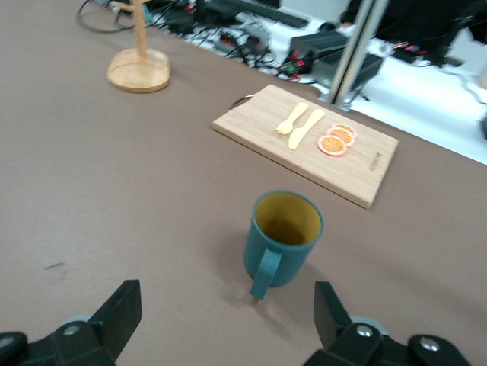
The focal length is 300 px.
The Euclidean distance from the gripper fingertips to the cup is 0.23 m.
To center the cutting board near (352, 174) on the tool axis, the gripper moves 0.20 m right and 0.05 m up.
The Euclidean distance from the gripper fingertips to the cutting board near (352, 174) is 0.43 m.
